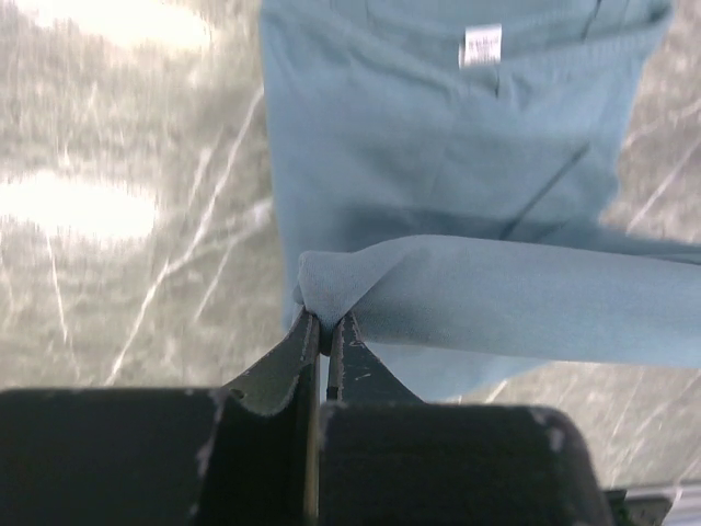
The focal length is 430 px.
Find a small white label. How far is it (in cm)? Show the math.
Position in the image: (480, 48)
Endpoints: (478, 28), (482, 62)
Size in the image = √((482 - 478)² + (62 - 28)²) = 34 px
Actual size ≈ 1.9 cm
Depth = focal length · actual size / size in the image = 430 · 1.9 / 34 = 24.0 cm
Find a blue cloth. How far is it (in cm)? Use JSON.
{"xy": [444, 189], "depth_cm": 28.1}
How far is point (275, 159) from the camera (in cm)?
24.4
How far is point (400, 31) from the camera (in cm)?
23.6
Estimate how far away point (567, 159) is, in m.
0.297
